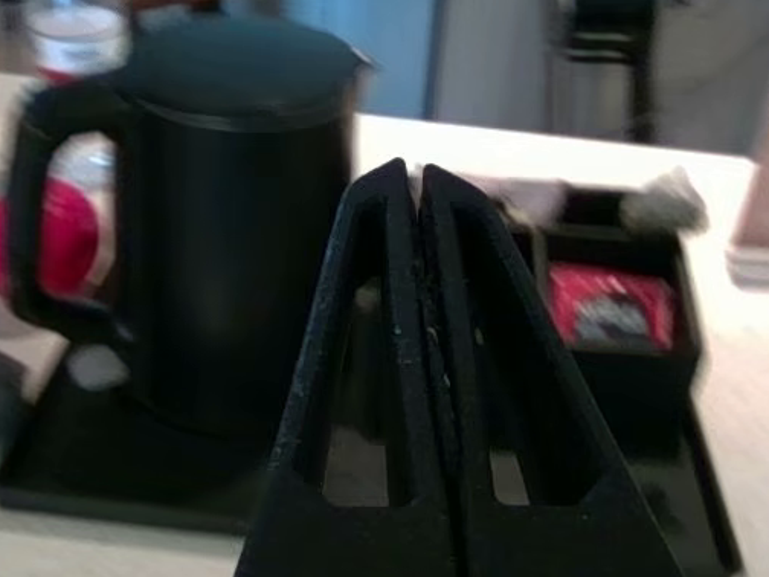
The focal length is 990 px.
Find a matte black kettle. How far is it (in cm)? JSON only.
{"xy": [223, 110], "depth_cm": 43.2}
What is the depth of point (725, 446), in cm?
53.0
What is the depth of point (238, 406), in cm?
50.8
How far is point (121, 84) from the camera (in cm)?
44.3
